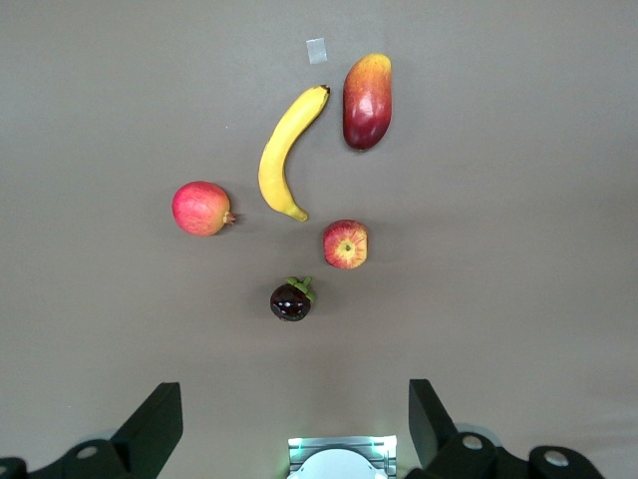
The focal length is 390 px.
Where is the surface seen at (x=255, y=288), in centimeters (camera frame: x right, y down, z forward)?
(-10.6, 7.2, 61.9)

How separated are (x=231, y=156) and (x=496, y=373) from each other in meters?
0.562

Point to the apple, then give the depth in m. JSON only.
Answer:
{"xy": [346, 244], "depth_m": 0.533}

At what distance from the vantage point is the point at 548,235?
0.585 meters

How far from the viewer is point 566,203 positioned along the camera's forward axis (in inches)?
22.45

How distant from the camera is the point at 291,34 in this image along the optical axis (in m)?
0.514

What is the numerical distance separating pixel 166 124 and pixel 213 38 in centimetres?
13.4

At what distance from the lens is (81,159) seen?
0.566 meters

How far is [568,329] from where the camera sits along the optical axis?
630mm

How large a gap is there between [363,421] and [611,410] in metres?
0.435

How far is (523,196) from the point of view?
0.568 meters

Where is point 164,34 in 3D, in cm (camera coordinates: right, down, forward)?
(-21.2, -28.2, 51.7)

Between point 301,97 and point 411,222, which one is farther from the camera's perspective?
point 411,222

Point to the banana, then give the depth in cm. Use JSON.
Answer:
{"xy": [273, 161], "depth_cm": 52.6}

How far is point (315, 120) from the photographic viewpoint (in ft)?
1.787

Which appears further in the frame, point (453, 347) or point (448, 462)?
point (453, 347)

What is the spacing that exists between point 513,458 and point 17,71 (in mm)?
706

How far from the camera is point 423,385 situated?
0.142 m

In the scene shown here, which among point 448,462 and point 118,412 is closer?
point 448,462
